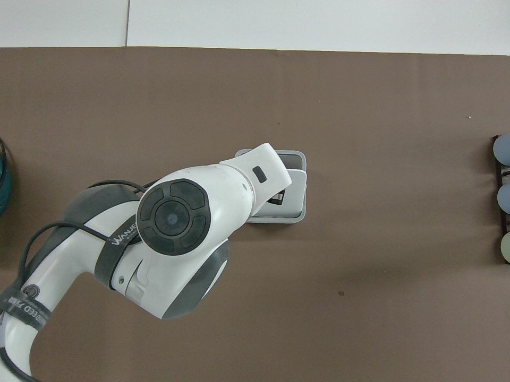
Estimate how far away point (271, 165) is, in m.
0.468
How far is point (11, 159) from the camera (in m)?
0.884
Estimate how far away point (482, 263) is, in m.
0.861
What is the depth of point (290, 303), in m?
0.846
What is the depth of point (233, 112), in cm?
90.7
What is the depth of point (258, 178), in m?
0.464
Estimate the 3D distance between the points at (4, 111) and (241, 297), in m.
0.746
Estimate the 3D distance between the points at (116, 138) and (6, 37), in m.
0.403
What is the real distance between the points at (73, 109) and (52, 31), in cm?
22.4
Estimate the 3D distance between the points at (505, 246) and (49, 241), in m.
0.887
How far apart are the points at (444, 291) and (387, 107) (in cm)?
46.4
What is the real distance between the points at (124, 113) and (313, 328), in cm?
68.7
